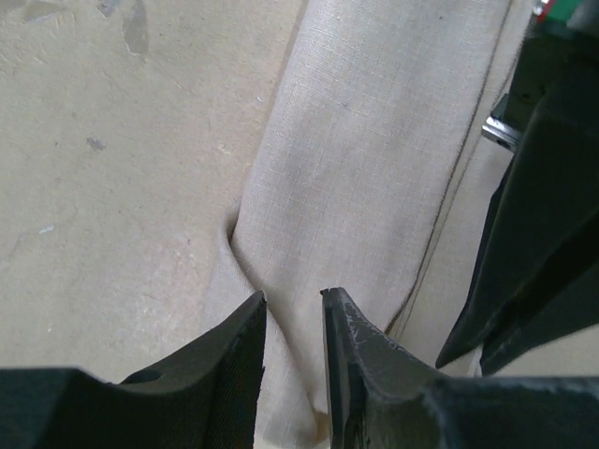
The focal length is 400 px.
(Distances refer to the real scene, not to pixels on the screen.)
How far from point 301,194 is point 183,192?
0.06 m

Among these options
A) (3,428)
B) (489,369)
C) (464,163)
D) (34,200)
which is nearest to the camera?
(3,428)

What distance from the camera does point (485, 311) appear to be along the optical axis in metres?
0.12

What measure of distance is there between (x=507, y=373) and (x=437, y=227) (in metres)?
0.08

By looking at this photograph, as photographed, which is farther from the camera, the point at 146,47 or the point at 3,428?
the point at 146,47

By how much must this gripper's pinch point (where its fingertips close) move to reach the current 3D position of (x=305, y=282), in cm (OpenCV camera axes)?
(0.3, 0.3, 5.9)

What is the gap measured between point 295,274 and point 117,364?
0.352 ft

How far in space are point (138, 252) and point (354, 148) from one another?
125mm

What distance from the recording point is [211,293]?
212 mm

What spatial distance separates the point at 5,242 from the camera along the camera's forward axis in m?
0.22

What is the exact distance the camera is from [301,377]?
204 millimetres

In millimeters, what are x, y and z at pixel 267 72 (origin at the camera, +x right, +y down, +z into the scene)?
(-16, -78, 209)

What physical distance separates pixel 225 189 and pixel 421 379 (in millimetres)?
160

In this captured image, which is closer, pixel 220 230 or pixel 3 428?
pixel 3 428

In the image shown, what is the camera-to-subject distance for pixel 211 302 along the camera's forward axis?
0.21 m

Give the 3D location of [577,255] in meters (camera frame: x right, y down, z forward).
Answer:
(0.069, 0.008, 0.095)

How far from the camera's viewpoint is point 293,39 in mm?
208

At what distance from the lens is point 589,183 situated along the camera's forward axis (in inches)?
2.94

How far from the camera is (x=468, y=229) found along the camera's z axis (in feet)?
0.65

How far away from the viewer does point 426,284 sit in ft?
0.66

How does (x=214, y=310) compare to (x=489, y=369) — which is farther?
(x=214, y=310)

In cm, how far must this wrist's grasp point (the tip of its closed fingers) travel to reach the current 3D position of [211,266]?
7.9

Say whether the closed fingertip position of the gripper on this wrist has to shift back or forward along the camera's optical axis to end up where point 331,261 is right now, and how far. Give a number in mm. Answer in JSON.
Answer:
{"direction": "forward", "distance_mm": 57}

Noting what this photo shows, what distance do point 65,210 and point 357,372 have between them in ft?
0.66

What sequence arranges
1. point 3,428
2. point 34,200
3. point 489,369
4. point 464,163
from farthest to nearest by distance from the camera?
1. point 34,200
2. point 464,163
3. point 489,369
4. point 3,428

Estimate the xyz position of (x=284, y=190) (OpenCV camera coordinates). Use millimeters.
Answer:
(-7, -17, 208)

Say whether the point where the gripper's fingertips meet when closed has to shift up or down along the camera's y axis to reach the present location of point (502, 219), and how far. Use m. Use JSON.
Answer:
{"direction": "up", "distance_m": 0.028}
